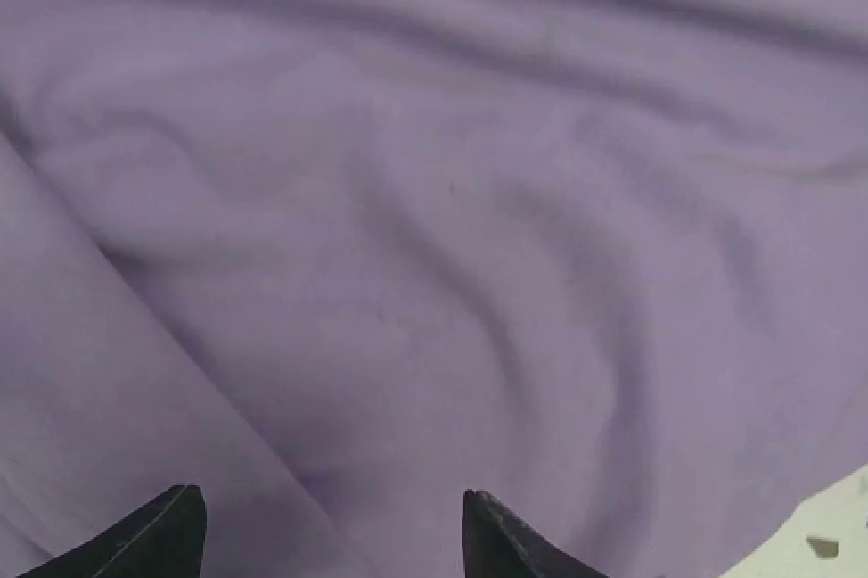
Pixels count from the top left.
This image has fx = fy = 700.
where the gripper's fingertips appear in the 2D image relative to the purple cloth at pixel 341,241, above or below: below
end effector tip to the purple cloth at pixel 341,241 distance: 7.9 centimeters
